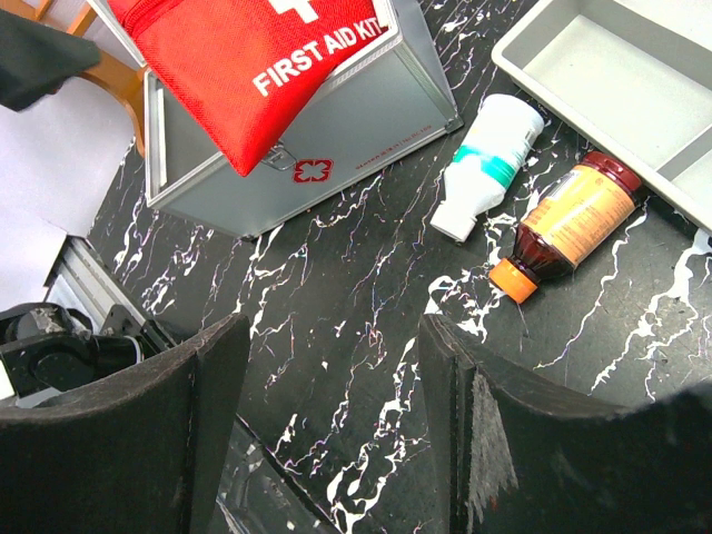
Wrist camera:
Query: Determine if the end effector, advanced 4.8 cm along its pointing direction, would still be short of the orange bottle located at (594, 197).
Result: yes
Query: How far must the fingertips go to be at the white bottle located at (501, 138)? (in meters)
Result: approximately 0.207 m
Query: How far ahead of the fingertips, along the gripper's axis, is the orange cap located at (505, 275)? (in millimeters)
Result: approximately 91 mm
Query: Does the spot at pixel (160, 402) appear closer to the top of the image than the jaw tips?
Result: no
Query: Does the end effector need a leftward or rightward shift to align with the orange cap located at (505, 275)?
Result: right
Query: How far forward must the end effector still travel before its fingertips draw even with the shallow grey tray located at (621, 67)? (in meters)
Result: approximately 0.212 m
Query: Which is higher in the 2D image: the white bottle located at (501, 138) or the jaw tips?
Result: the white bottle located at (501, 138)
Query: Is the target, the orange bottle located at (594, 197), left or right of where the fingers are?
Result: right
